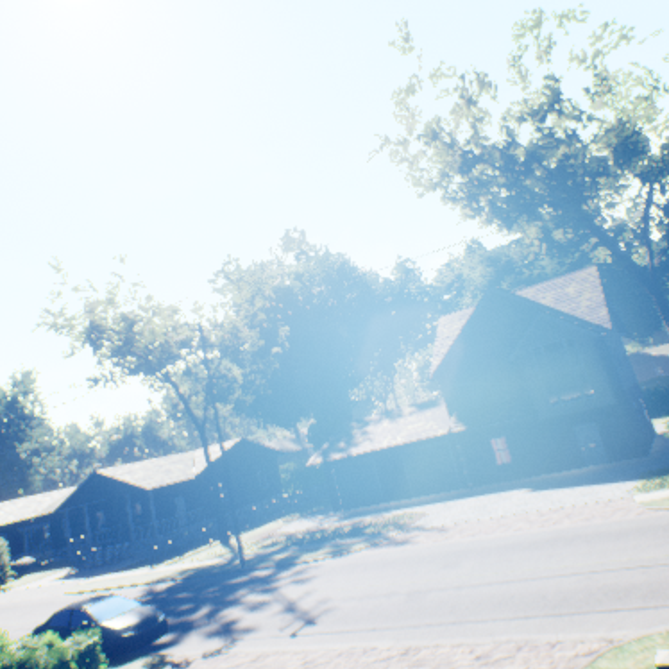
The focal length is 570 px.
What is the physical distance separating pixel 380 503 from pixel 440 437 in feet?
20.7

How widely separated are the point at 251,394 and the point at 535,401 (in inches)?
747

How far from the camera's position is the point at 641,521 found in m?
18.7

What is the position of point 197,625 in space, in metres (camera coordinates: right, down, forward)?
(-4.52, 9.50, 20.10)

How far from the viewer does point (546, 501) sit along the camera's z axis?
25750 mm

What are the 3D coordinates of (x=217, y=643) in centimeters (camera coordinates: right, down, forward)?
(-336, 875, 1749)

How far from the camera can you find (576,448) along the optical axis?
108 ft

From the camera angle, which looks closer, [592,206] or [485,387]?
[592,206]

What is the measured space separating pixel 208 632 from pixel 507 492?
1751 centimetres

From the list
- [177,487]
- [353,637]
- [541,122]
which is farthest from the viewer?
[177,487]

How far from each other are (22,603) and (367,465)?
21784mm

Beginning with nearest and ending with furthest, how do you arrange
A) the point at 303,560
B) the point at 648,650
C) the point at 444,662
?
the point at 648,650 < the point at 444,662 < the point at 303,560

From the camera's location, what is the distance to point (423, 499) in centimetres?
3577

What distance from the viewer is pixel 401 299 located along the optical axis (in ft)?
232

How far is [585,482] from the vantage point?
28.0 m

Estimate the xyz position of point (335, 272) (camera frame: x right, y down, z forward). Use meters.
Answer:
(0.12, -7.13, 63.98)

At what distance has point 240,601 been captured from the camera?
21.8 metres

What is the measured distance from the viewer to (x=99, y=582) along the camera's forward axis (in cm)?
3504

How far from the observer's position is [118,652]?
18.0 metres

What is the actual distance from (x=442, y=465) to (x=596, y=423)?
9.59m

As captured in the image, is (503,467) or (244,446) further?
(244,446)

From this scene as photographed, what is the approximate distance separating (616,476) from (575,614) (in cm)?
1659

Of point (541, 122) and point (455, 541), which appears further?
point (455, 541)
